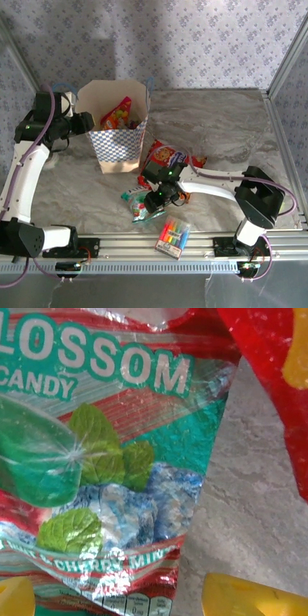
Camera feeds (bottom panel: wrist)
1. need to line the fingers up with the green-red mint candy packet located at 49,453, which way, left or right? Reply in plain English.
My answer: left.
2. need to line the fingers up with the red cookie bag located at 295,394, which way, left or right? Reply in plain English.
My answer: right.
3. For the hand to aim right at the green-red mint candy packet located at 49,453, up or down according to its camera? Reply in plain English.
Move up in the image.
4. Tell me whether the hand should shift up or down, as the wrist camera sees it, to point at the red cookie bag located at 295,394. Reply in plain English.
Head up to aim at the red cookie bag located at 295,394.
